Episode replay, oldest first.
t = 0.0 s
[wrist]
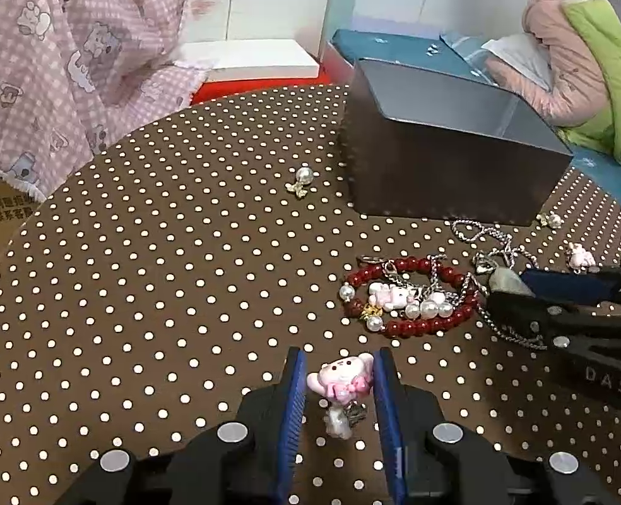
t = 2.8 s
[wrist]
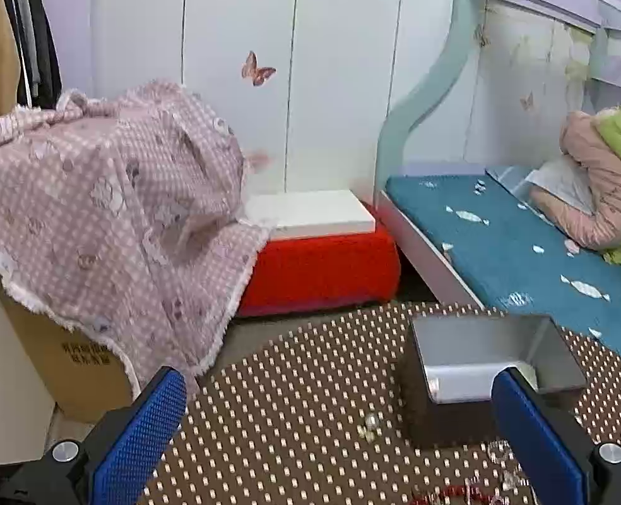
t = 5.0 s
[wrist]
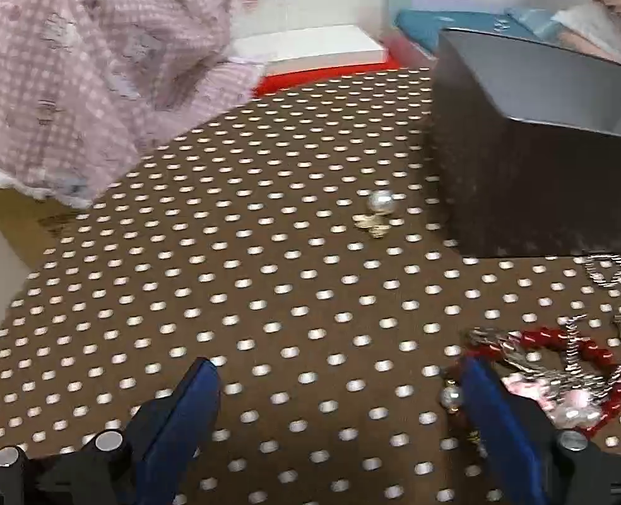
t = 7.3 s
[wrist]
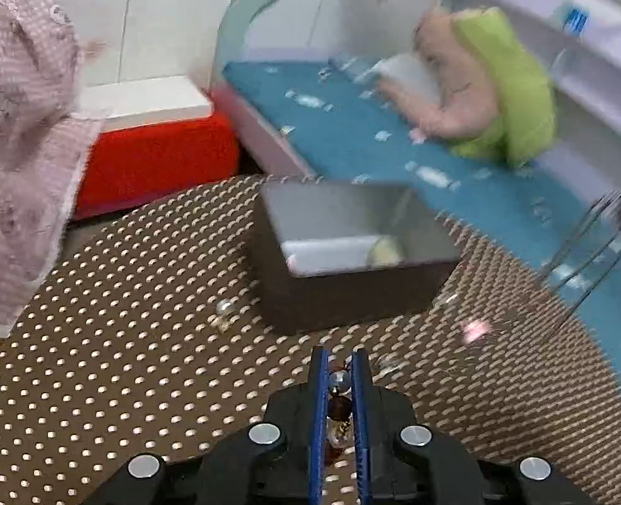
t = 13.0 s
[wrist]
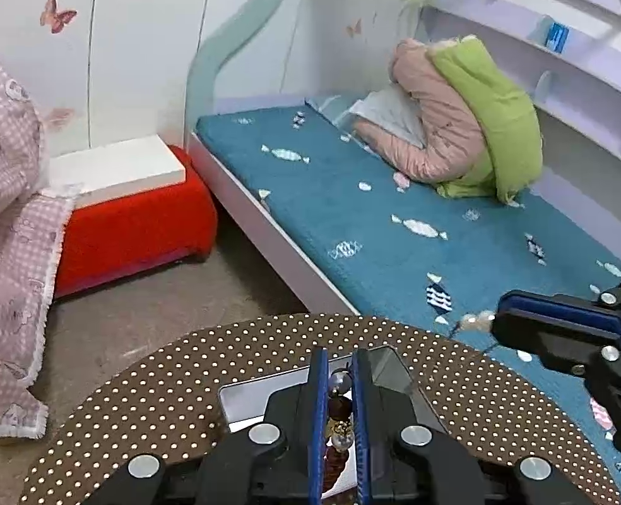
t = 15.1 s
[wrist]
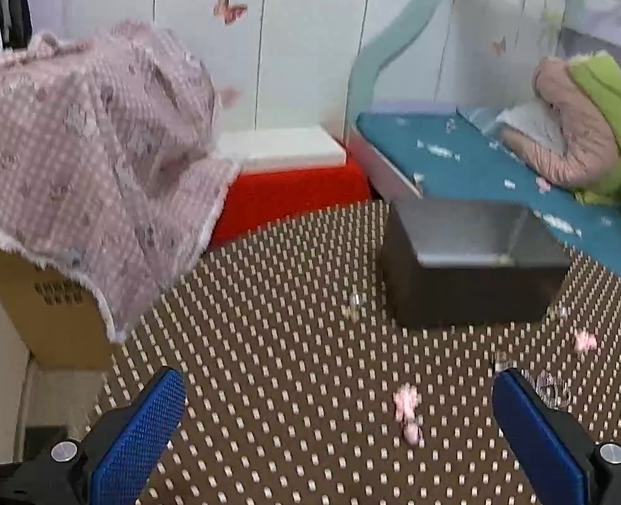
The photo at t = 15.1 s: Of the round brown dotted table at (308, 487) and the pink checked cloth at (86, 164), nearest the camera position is the round brown dotted table.
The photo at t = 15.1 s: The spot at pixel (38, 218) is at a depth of 66.7 cm.
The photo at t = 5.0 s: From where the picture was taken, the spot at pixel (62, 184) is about 65.4 cm away.
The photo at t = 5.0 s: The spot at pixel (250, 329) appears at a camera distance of 13.9 cm.
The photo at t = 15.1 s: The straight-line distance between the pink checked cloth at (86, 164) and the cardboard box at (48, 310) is 46.6 cm.
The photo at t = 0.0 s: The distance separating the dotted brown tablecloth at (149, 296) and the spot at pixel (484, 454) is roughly 16.2 cm.
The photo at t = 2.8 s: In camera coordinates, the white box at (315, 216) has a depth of 136.4 cm.
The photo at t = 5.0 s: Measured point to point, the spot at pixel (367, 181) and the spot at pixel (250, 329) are 9.4 cm apart.
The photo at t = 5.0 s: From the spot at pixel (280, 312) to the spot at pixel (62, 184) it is 72.5 cm.
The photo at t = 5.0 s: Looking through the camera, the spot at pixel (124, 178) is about 20.5 cm away.
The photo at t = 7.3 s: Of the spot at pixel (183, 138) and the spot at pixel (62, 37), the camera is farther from the spot at pixel (183, 138).
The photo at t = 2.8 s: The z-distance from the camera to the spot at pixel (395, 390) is 33.0 cm.
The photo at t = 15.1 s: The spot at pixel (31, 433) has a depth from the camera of 80.0 cm.
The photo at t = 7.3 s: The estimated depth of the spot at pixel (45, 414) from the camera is 18.4 cm.
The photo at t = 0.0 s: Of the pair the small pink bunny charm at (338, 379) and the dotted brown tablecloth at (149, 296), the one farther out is the dotted brown tablecloth.
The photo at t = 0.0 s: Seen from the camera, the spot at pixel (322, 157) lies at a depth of 27.3 cm.
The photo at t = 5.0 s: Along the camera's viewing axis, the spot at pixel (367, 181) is 18.8 cm out.
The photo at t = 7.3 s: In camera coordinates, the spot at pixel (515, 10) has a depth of 135.6 cm.
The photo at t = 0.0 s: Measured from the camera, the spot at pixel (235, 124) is 29.1 cm away.
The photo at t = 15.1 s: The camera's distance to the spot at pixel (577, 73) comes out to 106.2 cm.
